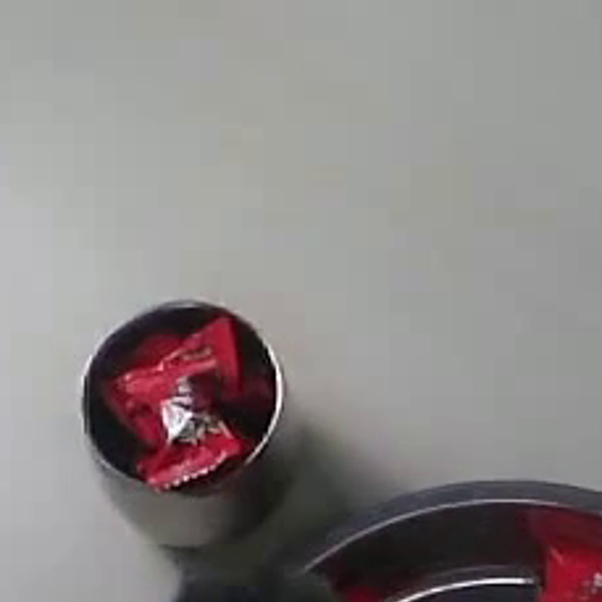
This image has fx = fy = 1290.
[request] Tell me how wide the small steel cup at <201, 513> is.
(A) 24.5 centimeters
(B) 10.1 centimeters
(C) 6.4 centimeters
(D) 15.7 centimeters
[reply] (C) 6.4 centimeters
[request] Let me know the depth of the steel bowl at <458, 548>.
(A) 25.2 centimeters
(B) 44.8 centimeters
(C) 79.8 centimeters
(D) 14.1 centimeters
[reply] (B) 44.8 centimeters
[request] Report the depth value at the small steel cup at <201, 513>.
(A) 41.3 centimeters
(B) 67.4 centimeters
(C) 25.3 centimeters
[reply] (A) 41.3 centimeters
